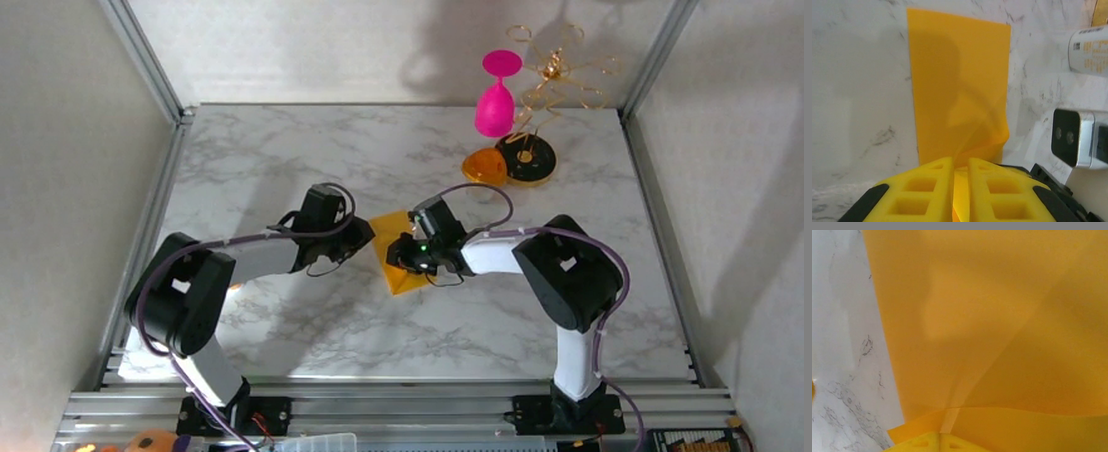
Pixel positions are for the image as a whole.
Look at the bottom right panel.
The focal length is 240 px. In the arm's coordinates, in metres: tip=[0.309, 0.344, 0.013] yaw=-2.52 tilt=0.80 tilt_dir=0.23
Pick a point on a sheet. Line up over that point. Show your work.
Sheet: at (999, 297)
Going straight down, the gripper lands at: (943, 443)
Error right in the picture ≈ 0.023 m
Error up in the picture ≈ 0.056 m
Picture right, in the arm's axes = (cos(yaw), sin(yaw)) = (cos(-2.52), sin(-2.52)) = (-0.813, -0.582)
Picture up, in the arm's axes = (-sin(yaw), cos(yaw)) = (0.582, -0.813)
Move = error right * picture right + error up * picture up = 0.023 * (-0.813, -0.582) + 0.056 * (0.582, -0.813) = (0.014, -0.059) m
Target = tip + move = (0.309, 0.344) + (0.014, -0.059) = (0.323, 0.285) m
Distance to move = sqrt(0.014^2 + (-0.059)^2) = 0.061 m
Already lined up (within 0.02 m)? 0.061 >= 0.02, so no
